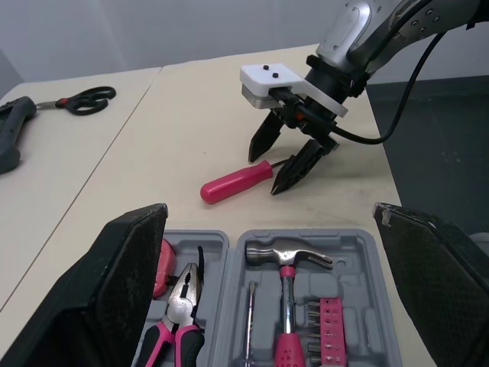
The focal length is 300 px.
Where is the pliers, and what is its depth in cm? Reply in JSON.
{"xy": [177, 329], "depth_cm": 23.8}
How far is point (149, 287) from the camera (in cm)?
8.3
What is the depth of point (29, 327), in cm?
5.3
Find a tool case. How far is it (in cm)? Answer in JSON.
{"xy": [355, 278], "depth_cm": 24.4}
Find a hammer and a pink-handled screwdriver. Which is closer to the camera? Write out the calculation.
Hammer: pixel (284, 251), depth ≈ 26.0 cm
Pink-handled screwdriver: pixel (241, 180), depth ≈ 34.0 cm
Depths: 26.0 < 34.0
Closer to the camera: hammer
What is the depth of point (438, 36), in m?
0.26
